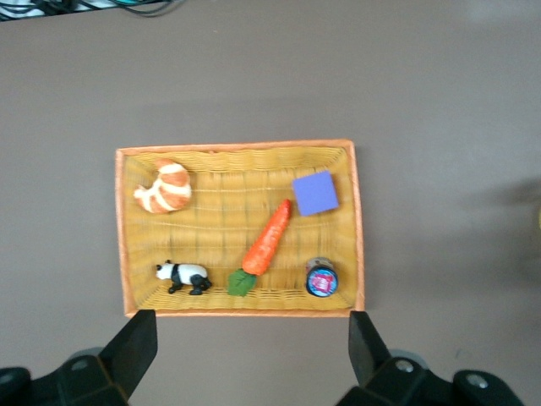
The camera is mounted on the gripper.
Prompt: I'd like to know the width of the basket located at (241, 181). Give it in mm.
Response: 279 mm

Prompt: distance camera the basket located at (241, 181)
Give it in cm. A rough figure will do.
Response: 59 cm

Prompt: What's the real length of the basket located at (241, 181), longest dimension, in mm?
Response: 397 mm

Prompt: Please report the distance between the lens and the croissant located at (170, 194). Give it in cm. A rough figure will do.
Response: 55 cm

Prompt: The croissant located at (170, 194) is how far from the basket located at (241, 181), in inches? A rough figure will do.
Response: 5 in

